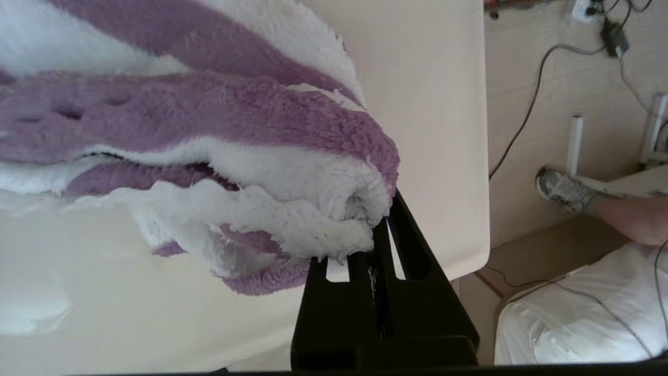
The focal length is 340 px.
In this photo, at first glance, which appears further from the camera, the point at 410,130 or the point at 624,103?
the point at 624,103

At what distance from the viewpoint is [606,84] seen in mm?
1287

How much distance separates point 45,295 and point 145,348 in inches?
2.32

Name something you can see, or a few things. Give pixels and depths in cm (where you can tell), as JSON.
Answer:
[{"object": "counter", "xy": [433, 104], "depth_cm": 18.9}, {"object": "towel", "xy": [208, 130]}]

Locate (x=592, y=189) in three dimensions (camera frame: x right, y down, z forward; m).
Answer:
(0.970, -0.002, 1.261)

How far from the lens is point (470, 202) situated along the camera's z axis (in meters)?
0.22

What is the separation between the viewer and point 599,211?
3.858 feet

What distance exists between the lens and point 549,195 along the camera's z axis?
4.443 feet

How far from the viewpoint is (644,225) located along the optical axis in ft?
3.32

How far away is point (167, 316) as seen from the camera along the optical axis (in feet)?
0.62

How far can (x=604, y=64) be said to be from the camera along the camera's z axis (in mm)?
1254

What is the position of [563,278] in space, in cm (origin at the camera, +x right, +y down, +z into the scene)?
(71.0, 27.7, 103.8)

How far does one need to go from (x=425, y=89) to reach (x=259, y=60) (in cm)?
10.5

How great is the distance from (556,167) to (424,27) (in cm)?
146.2

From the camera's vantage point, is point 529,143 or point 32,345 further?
point 529,143

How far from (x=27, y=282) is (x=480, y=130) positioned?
0.843 ft

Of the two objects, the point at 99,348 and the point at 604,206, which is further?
the point at 604,206

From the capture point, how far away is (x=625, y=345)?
84.0 centimetres
